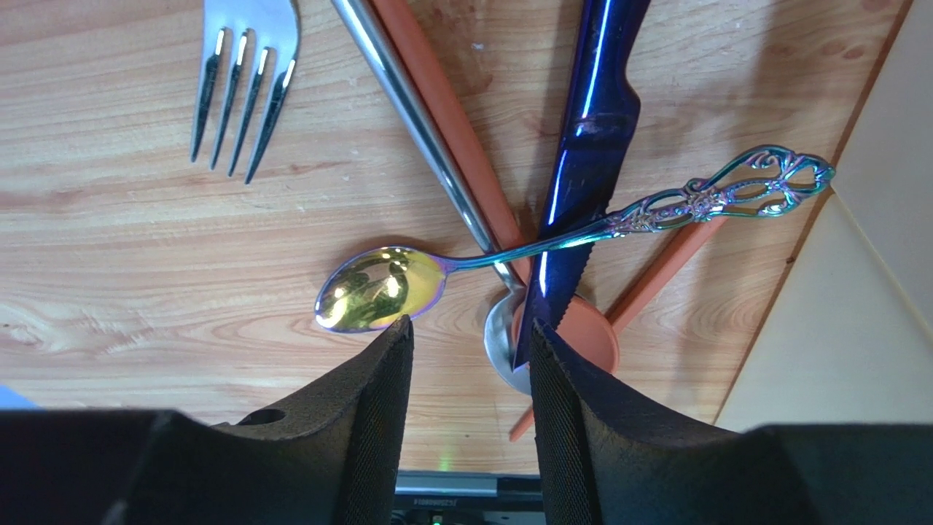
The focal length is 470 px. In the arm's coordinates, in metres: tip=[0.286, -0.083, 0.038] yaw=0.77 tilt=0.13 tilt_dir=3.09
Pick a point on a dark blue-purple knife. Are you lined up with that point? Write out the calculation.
Dark blue-purple knife: pixel (603, 104)
Going straight down, the gripper lands at: (478, 269)
Error right in the picture ≈ 0.032 m
Error up in the picture ≈ 0.064 m
Picture right, in the arm's axes = (cos(yaw), sin(yaw)) = (cos(0.77), sin(0.77)) = (0.718, 0.696)
Picture up, in the arm's axes = (-sin(yaw), cos(yaw)) = (-0.696, 0.718)
Move = error right · picture right + error up · picture up = 0.032 · (0.718, 0.696) + 0.064 · (-0.696, 0.718) = (-0.022, 0.068) m
Target = tip + move = (0.286, -0.083) + (-0.022, 0.068) = (0.264, -0.015) m
Distance to move = √((-0.022)² + 0.068²) = 0.071 m
Lined up (within 0.02 m)? 0.071 ≥ 0.02, so no
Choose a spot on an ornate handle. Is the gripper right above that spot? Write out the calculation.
Ornate handle: pixel (708, 201)
Going straight down, the gripper lands at: (478, 269)
Error right in the picture ≈ 0.060 m
Error up in the picture ≈ 0.045 m
Picture right, in the arm's axes = (cos(yaw), sin(yaw)) = (cos(0.77), sin(0.77)) = (0.718, 0.696)
Picture up, in the arm's axes = (-sin(yaw), cos(yaw)) = (-0.696, 0.718)
Move = error right · picture right + error up · picture up = 0.060 · (0.718, 0.696) + 0.045 · (-0.696, 0.718) = (0.012, 0.074) m
Target = tip + move = (0.286, -0.083) + (0.012, 0.074) = (0.298, -0.009) m
Distance to move = √(0.012² + 0.074²) = 0.075 m
Lined up (within 0.02 m)? 0.075 ≥ 0.02, so no
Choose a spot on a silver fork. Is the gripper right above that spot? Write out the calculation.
Silver fork: pixel (277, 31)
Going straight down, the gripper lands at: (478, 269)
Error right in the picture ≈ -0.052 m
Error up in the picture ≈ 0.077 m
Picture right, in the arm's axes = (cos(yaw), sin(yaw)) = (cos(0.77), sin(0.77)) = (0.718, 0.696)
Picture up, in the arm's axes = (-sin(yaw), cos(yaw)) = (-0.696, 0.718)
Move = error right · picture right + error up · picture up = -0.052 · (0.718, 0.696) + 0.077 · (-0.696, 0.718) = (-0.091, 0.019) m
Target = tip + move = (0.286, -0.083) + (-0.091, 0.019) = (0.195, -0.064) m
Distance to move = √((-0.091)² + 0.019²) = 0.093 m
Lined up (within 0.02 m)? 0.093 ≥ 0.02, so no
